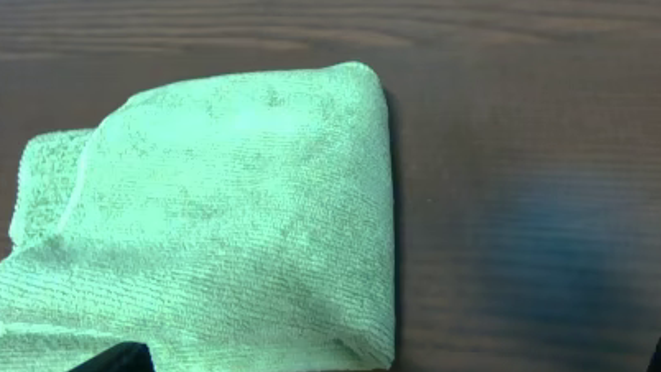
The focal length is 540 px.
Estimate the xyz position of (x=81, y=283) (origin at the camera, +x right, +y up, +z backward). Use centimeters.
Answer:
(-8.4, -3.3, -19.3)

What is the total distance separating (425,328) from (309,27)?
19.6 cm

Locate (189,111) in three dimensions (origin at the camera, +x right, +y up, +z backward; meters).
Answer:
(-0.059, 0.032, -0.235)

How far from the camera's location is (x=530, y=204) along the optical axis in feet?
0.728

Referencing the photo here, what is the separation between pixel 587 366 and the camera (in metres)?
0.181

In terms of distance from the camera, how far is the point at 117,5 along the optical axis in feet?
1.218

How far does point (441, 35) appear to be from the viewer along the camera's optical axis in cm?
29.4

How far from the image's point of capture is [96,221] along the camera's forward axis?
0.714 ft

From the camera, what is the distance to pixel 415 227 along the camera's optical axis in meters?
0.227

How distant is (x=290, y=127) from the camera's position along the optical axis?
221 mm

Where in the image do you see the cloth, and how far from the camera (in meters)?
(204,249), 0.196 meters

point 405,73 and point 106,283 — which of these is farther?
point 405,73

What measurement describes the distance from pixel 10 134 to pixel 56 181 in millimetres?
106

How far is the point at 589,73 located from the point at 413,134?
0.315ft

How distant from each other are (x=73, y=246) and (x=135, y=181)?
3.2 centimetres

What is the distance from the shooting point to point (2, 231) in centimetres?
27.5

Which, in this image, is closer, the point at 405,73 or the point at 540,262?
the point at 540,262

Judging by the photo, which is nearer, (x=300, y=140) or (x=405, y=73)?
(x=300, y=140)
